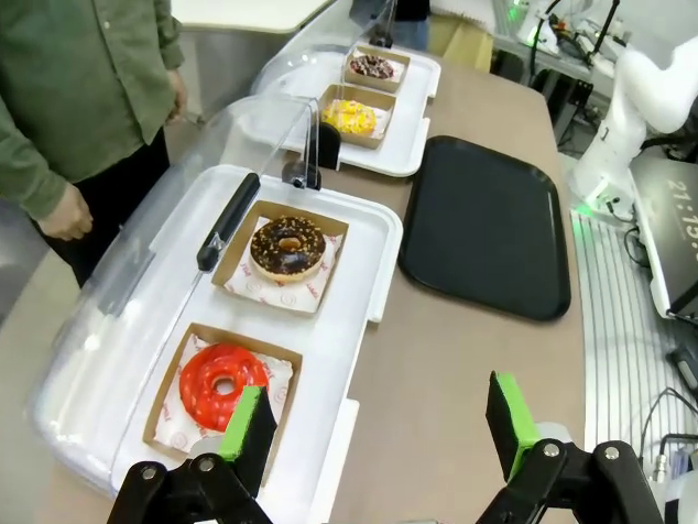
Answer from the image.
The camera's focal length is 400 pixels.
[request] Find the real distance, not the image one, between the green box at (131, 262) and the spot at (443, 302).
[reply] not in this picture
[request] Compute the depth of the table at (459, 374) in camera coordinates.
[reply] 45 centimetres
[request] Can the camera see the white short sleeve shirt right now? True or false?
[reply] false
